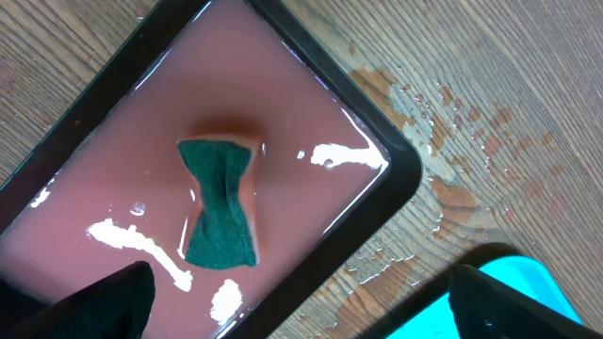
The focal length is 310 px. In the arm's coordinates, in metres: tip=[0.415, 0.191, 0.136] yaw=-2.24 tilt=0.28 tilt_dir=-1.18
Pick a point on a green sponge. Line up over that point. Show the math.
Green sponge: at (217, 159)
Going straight down, the gripper lands at: (275, 177)
Offset right in the picture ≈ -0.038 m
Offset up in the picture ≈ 0.019 m
Picture right, in the arm's axes = (cos(yaw), sin(yaw)) = (cos(-2.24), sin(-2.24)) = (-0.620, -0.784)
Picture up, in the arm's axes = (-sin(yaw), cos(yaw)) = (0.784, -0.620)
Move = offset right × picture right + offset up × picture up = -0.038 × (-0.620, -0.784) + 0.019 × (0.784, -0.620) = (0.038, 0.018) m
Target = tip + move = (0.415, 0.191) + (0.038, 0.018) = (0.453, 0.209) m
Distance to move = √(0.038² + 0.018²) = 0.042 m
Lined up already (within 0.02 m)? 0.042 ≥ 0.02, so no
